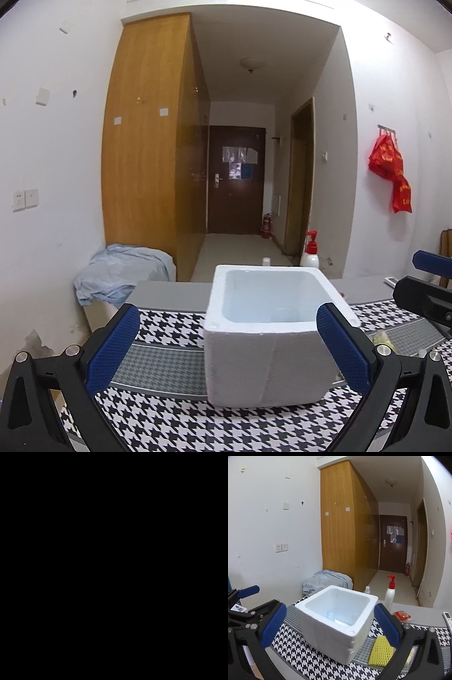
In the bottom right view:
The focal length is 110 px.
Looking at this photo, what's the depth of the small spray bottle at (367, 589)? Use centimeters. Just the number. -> 44.7
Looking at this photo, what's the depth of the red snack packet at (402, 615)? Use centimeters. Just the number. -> 37.9
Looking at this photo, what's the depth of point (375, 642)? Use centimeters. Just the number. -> 26.9
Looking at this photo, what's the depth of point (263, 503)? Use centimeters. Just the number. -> 75.3
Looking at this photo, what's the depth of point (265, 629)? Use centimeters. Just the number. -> 5.5
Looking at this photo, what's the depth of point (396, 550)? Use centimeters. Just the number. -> 334.8
